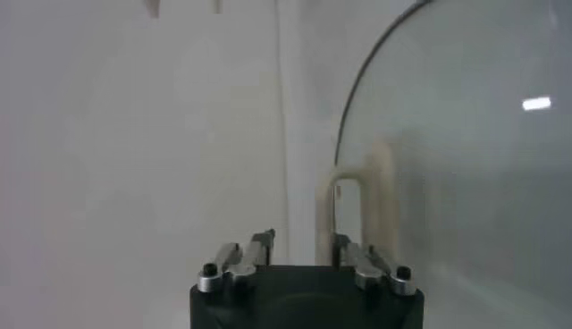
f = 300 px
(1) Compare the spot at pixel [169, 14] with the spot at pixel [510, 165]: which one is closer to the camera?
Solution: Should be the spot at pixel [510, 165].
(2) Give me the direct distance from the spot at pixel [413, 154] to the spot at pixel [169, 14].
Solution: It comes to 21.7 inches.
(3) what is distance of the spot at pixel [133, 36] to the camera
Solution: Around 21.9 inches.
